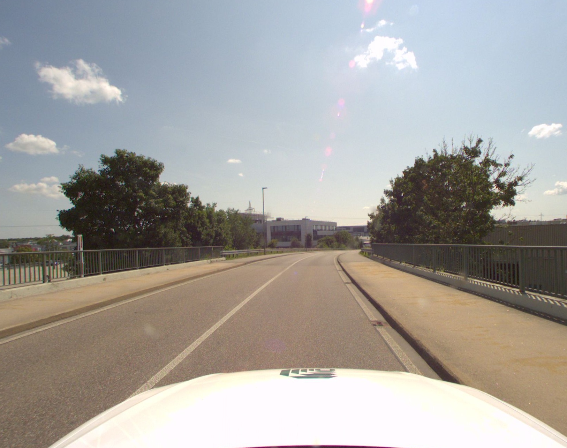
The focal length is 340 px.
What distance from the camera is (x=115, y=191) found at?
23.4 meters

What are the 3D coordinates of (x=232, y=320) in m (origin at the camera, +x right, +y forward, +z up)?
(-0.98, 6.56, -1.87)

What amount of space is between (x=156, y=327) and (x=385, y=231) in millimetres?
43065

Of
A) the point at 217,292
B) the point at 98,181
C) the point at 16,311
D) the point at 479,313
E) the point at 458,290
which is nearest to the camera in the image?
the point at 479,313

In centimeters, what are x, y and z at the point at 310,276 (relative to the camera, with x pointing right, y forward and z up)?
(122, 1501, -234)

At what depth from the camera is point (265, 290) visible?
34.9 ft

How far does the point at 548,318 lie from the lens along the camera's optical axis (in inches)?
201

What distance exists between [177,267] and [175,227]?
24.6 ft

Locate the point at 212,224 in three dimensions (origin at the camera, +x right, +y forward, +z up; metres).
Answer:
(-6.65, 32.38, -0.07)

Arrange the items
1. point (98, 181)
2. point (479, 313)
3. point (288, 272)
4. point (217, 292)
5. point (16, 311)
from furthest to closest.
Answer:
1. point (98, 181)
2. point (288, 272)
3. point (217, 292)
4. point (16, 311)
5. point (479, 313)

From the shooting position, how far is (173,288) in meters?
11.4

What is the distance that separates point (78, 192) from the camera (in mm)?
24983

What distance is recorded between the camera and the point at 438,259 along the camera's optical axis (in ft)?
35.8

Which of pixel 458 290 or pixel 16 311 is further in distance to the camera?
pixel 458 290

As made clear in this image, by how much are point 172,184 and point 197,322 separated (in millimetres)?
22561

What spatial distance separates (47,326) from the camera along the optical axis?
643 cm

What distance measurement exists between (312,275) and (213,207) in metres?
20.8

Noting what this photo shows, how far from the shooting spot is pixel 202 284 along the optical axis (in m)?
12.5

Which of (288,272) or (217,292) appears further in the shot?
(288,272)

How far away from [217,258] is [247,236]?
14.4m

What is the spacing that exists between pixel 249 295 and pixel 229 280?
4.24 metres

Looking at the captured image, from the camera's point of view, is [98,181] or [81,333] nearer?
[81,333]

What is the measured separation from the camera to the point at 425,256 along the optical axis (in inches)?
486
